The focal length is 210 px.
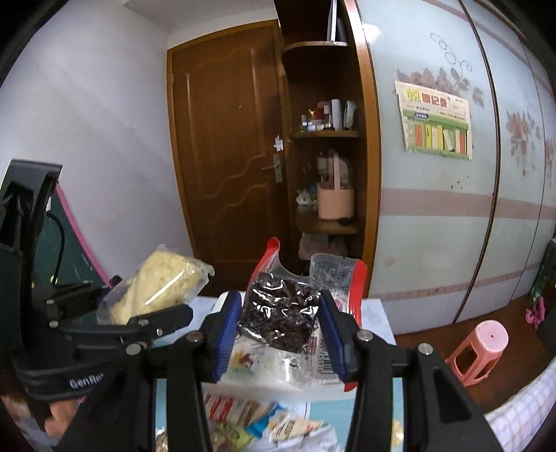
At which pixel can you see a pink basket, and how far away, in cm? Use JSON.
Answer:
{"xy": [335, 201], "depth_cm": 94.9}

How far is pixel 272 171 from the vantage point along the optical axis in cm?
140.0

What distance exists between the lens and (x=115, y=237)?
2.945 ft

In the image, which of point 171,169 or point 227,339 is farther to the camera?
point 171,169

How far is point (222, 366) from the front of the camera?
7.1cm

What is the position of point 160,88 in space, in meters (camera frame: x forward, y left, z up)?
(1.082, 0.871, 1.105)

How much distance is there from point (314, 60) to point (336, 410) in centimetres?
123.2

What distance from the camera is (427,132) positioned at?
61.9 centimetres

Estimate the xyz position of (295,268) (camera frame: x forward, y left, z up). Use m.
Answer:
(1.656, -0.133, -0.237)

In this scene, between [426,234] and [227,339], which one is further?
[426,234]

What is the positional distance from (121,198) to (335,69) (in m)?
1.372

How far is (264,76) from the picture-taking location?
1.119 meters

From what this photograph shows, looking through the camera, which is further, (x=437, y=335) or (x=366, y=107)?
(x=437, y=335)

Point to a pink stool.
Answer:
[480, 348]

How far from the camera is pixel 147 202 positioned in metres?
1.173

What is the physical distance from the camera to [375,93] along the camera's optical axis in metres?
0.582

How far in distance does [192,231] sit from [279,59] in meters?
1.481

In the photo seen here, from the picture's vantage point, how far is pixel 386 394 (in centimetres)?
4.7

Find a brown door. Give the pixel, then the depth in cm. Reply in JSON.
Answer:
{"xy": [226, 138], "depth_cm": 133.7}

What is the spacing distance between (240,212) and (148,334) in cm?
149.3
